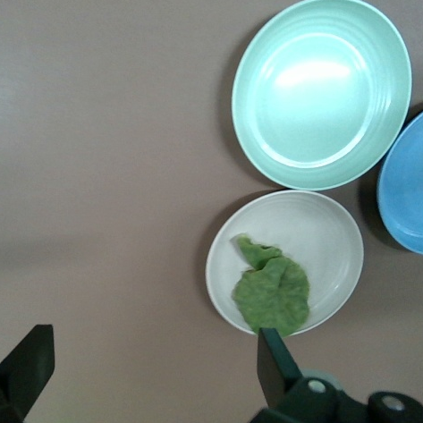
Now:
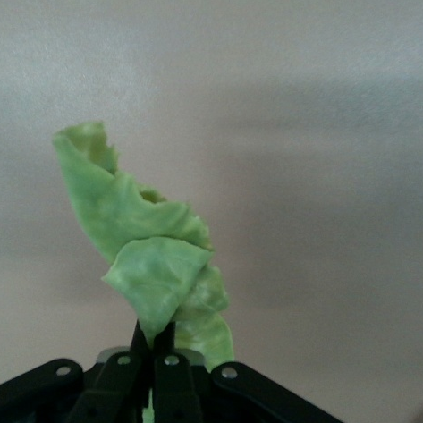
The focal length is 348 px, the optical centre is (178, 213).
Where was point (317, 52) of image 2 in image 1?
out of view
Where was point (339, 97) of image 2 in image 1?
out of view
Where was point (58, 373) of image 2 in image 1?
on the gripper
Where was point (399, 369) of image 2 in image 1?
[162, 205]
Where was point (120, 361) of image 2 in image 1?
on the gripper
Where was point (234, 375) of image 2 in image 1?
on the gripper
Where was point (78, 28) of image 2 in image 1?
out of view
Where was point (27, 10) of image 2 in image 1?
out of view
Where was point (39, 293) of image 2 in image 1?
out of view
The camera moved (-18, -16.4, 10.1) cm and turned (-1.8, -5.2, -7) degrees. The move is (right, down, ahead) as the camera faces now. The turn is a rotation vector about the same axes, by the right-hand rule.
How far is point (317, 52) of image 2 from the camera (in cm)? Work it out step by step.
In image 1: out of view, so can't triangulate
Depth by eye ~ 23.0 cm
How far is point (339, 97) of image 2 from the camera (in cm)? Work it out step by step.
In image 1: out of view, so can't triangulate
Depth by eye ~ 23.8 cm
